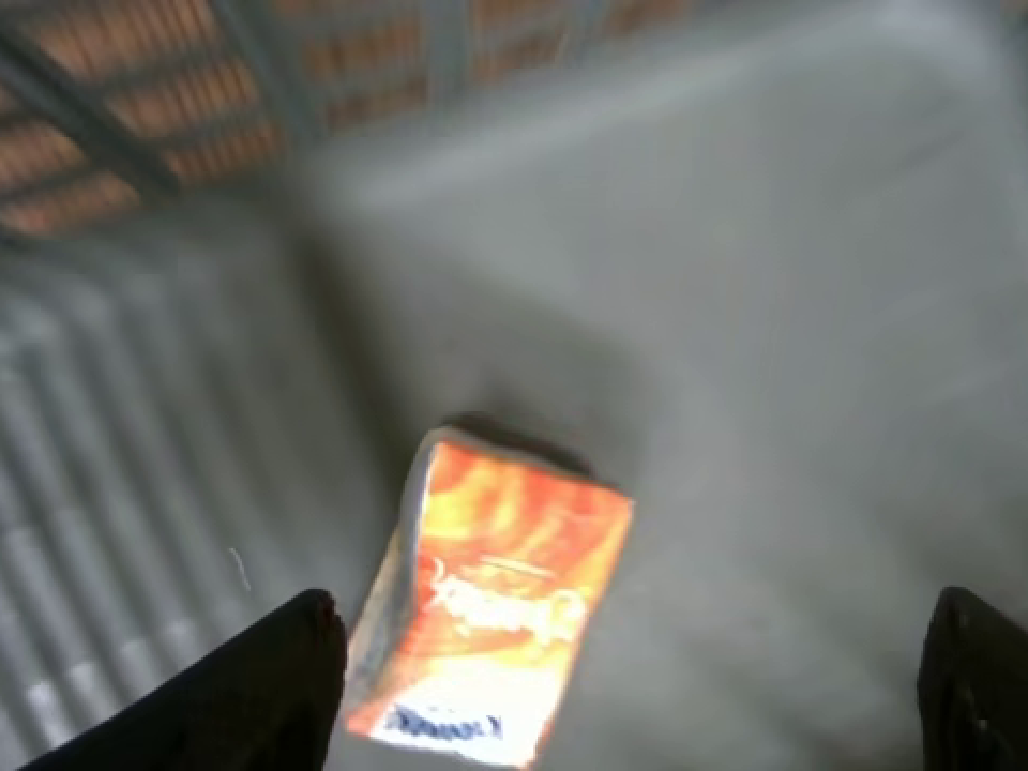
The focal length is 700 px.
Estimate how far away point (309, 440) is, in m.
0.193
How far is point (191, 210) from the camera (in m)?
0.177
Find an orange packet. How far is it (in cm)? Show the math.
Position in the image: (491, 581)
Opposite edges: (380, 572), (579, 644)
Size in pixels = √((579 - 380)² + (644 - 572)²) = 212 px
True size ≈ 5.4 cm
Depth = focal length · true size / size in pixels = 700 · 5.4 / 212 = 17.8 cm
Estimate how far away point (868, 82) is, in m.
0.221
